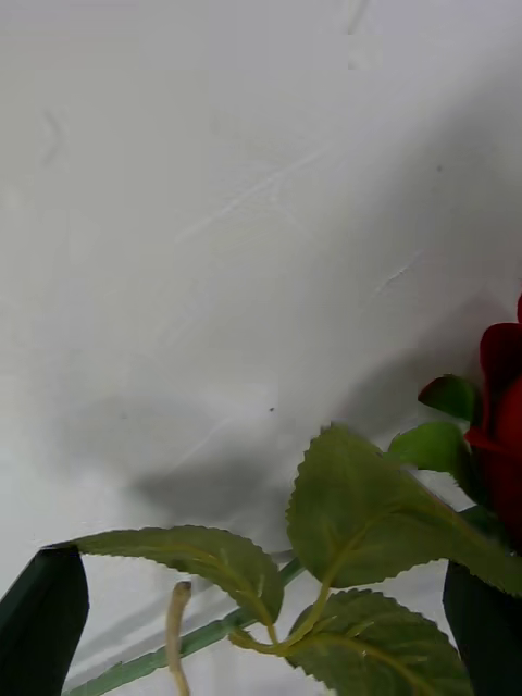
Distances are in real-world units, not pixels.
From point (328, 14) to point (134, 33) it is 36 mm.
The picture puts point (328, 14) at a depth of 76 mm.
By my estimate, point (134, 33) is 78 mm from the camera.
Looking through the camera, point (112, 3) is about 76 mm away.
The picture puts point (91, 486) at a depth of 119 mm.
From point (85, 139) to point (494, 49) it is 79 mm.
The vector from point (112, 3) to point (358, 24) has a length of 44 mm.
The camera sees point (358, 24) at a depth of 76 mm.
